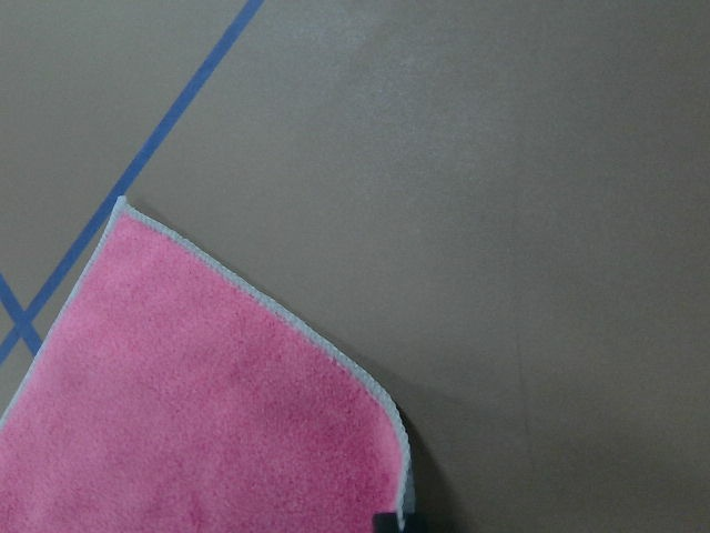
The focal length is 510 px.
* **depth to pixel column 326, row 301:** 22.6 centimetres.
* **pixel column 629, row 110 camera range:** 19.2 centimetres.
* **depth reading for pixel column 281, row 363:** 22.5 centimetres.
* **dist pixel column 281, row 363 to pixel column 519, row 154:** 13.3 centimetres.
